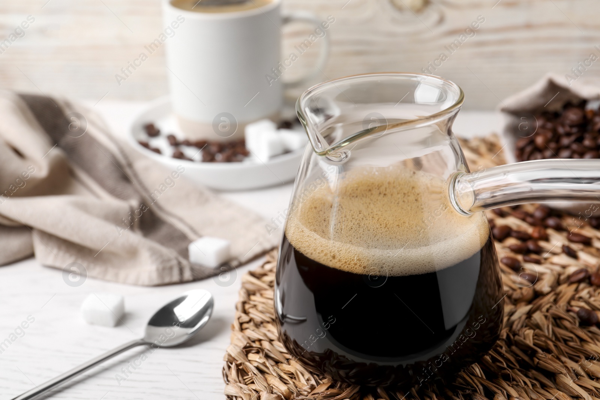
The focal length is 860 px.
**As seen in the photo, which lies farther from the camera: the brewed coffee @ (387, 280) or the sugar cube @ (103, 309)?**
sugar cube

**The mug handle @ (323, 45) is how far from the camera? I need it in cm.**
65.3

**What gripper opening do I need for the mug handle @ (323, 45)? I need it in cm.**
3.6

